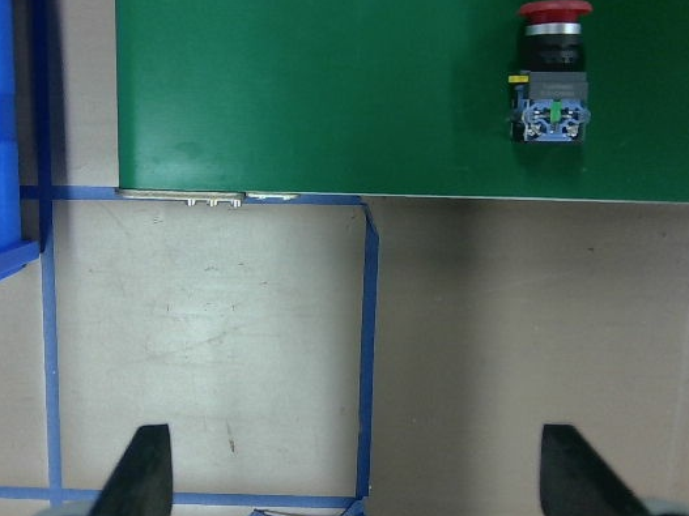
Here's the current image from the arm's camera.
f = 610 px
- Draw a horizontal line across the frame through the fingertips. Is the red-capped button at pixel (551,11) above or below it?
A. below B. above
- B. above
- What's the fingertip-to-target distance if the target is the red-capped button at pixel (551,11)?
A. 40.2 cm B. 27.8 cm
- B. 27.8 cm
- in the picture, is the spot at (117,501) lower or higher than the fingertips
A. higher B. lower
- B. lower
